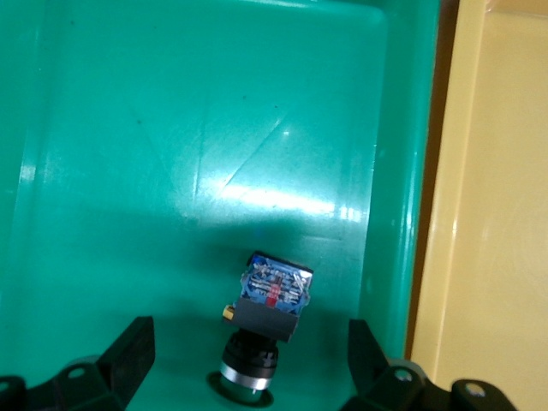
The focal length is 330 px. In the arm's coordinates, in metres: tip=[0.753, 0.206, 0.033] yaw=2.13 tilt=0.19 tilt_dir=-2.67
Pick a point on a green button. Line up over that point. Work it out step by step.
Green button: at (272, 295)
Spot straight below the gripper: (254, 322)
Error right in the image ≈ 0.009 m
Error up in the image ≈ 0.013 m
Image right, in the arm's axes = (cos(yaw), sin(yaw)) = (cos(2.13), sin(2.13)) = (-0.531, 0.848)
Image up, in the arm's axes = (-sin(yaw), cos(yaw)) = (-0.848, -0.531)
Move = error right · image right + error up · image up = 0.009 · (-0.531, 0.848) + 0.013 · (-0.848, -0.531) = (-0.016, 0.001) m
Goal = tip + move = (0.753, 0.206) + (-0.016, 0.001) = (0.737, 0.207) m
Length of the move = √((-0.016)² + 0.001²) = 0.016 m
Already lined up (within 0.02 m)? 0.016 < 0.02, so yes
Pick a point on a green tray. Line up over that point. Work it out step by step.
Green tray: at (171, 128)
Spot straight below the gripper: (254, 322)
Error right in the image ≈ -0.051 m
Error up in the image ≈ 0.111 m
Image right, in the arm's axes = (cos(yaw), sin(yaw)) = (cos(2.13), sin(2.13)) = (-0.531, 0.848)
Image up, in the arm's axes = (-sin(yaw), cos(yaw)) = (-0.848, -0.531)
Move = error right · image right + error up · image up = -0.051 · (-0.531, 0.848) + 0.111 · (-0.848, -0.531) = (-0.067, -0.102) m
Goal = tip + move = (0.753, 0.206) + (-0.067, -0.102) = (0.686, 0.104) m
Length of the move = √((-0.067)² + (-0.102)²) = 0.122 m
Already lined up (within 0.02 m)? 0.122 ≥ 0.02, so no
